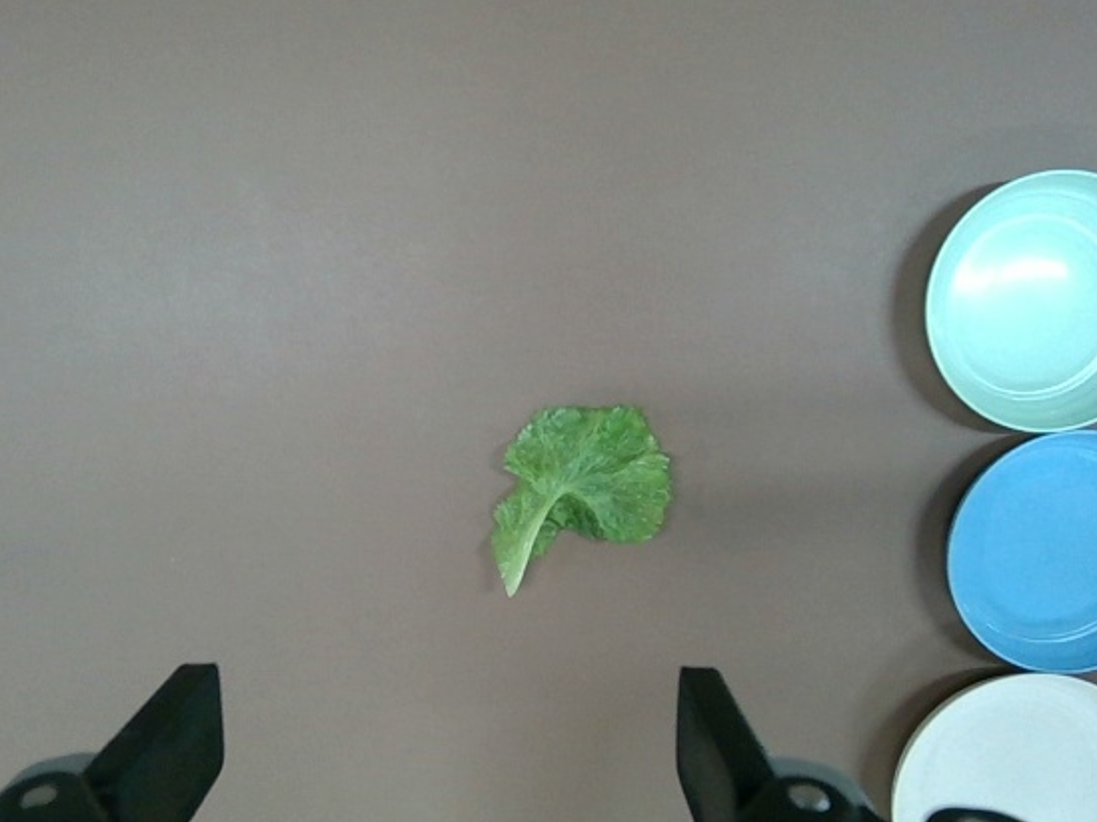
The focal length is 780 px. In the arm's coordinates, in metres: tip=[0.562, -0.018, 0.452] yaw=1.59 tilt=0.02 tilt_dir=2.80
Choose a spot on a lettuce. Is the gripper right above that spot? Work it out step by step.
Lettuce: pixel (586, 485)
Where the gripper would land: (482, 457)
Offset right in the picture ≈ 0.081 m
Offset up in the picture ≈ -0.022 m
Picture right, in the arm's axes = (cos(yaw), sin(yaw)) = (cos(1.59), sin(1.59)) = (-0.019, 1.000)
Picture up, in the arm's axes = (-sin(yaw), cos(yaw)) = (-1.000, -0.019)
Move = offset right × picture right + offset up × picture up = 0.081 × (-0.019, 1.000) + (-0.022) × (-1.000, -0.019) = (0.020, 0.081) m
Goal = tip + move = (0.562, -0.018) + (0.020, 0.081) = (0.582, 0.063) m
Distance to move = √(0.020² + 0.081²) = 0.083 m
Lined up (within 0.02 m)? 0.083 ≥ 0.02, so no
